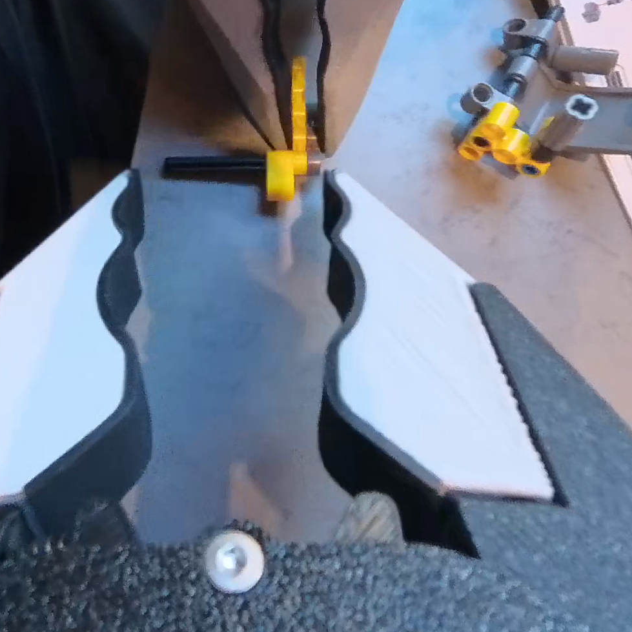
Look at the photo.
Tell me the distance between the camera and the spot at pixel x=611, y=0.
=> 17.5 cm
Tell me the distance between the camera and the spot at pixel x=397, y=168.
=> 16.7 cm
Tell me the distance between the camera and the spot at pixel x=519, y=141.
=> 15.9 cm
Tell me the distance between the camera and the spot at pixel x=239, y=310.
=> 15.5 cm
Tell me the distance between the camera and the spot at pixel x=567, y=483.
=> 7.3 cm
